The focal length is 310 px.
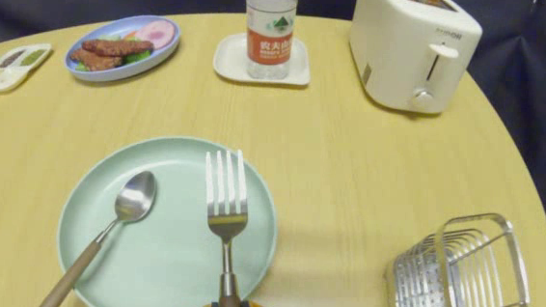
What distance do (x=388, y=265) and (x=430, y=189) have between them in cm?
12.2

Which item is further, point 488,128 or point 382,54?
point 488,128

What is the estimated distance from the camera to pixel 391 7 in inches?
11.93

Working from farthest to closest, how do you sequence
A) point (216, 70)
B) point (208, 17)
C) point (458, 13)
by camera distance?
point (208, 17), point (216, 70), point (458, 13)

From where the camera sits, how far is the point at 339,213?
30.4cm

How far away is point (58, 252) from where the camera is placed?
0.224 metres

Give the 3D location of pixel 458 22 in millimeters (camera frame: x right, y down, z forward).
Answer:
(221, -176, 281)

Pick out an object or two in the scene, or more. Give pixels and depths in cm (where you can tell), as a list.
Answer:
- green plate (112,272): 24.0 cm
- fork (226,205)

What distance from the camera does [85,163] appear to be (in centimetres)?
32.7

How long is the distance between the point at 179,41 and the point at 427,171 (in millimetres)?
468

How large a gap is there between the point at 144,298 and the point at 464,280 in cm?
31.5

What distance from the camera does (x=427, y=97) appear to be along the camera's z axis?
36.3 cm

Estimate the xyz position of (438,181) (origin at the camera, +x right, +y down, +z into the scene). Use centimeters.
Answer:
(20.0, 3.5, 33.3)

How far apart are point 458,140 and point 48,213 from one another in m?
0.532

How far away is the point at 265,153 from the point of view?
351mm

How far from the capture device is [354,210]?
307 millimetres

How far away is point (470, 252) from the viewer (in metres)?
0.266

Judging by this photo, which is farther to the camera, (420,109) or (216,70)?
(216,70)
